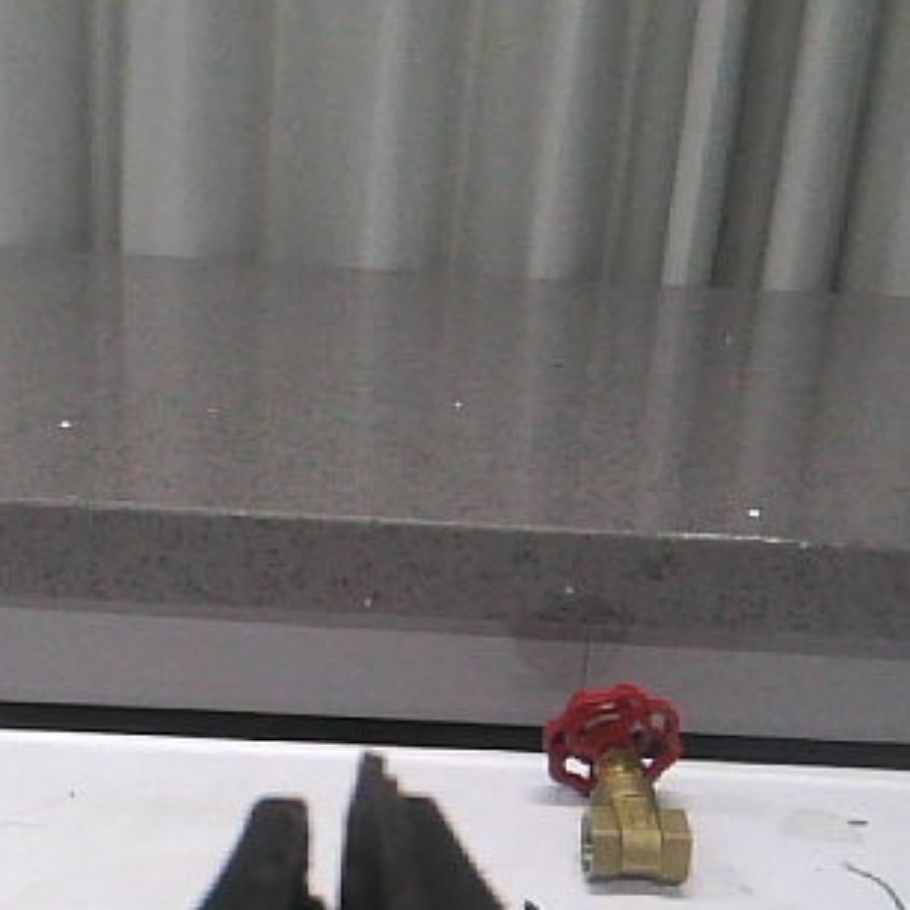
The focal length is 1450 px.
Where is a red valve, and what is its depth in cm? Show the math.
Location: (603, 721)
Edges: (545, 748), (680, 725)
Size in pixels = sqrt((680 - 545)^2 + (748 - 725)^2) = 137 px
Actual size: about 5.0 cm
Depth = focal length * actual size / size in pixels = 1450 * 5.0 / 137 = 52.9 cm
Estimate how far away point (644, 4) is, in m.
1.11
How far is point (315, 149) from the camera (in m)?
1.15
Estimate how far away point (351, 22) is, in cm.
110.3
